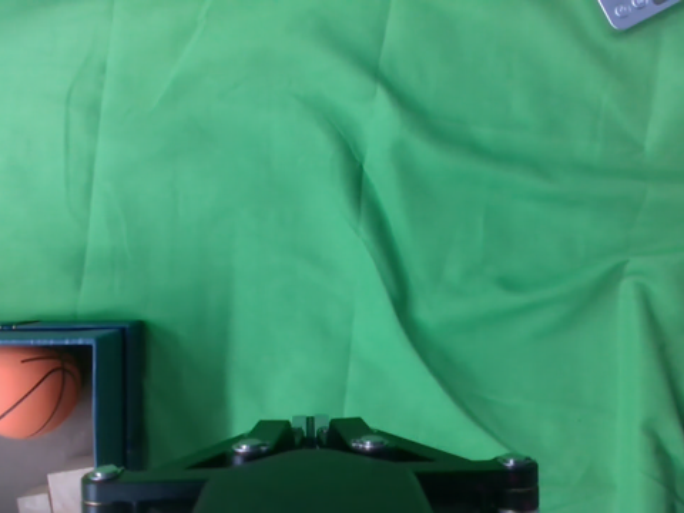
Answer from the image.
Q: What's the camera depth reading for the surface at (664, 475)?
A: 429 mm
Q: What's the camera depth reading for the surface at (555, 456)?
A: 430 mm
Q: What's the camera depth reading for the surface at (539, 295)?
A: 429 mm
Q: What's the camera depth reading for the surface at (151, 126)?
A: 421 mm
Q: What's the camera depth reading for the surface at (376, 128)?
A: 425 mm
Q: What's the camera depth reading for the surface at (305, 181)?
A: 424 mm
